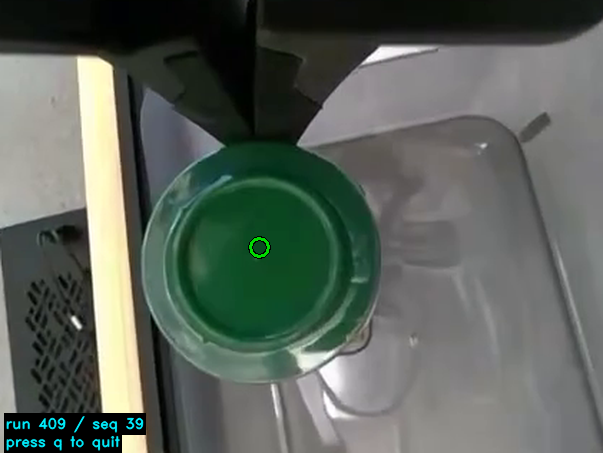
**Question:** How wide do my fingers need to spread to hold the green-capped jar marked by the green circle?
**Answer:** The true width of the green-capped jar marked by the green circle is 4.6 centimetres.

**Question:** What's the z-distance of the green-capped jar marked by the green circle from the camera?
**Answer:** The distance between the lens and the green-capped jar marked by the green circle is 8.6 centimetres.

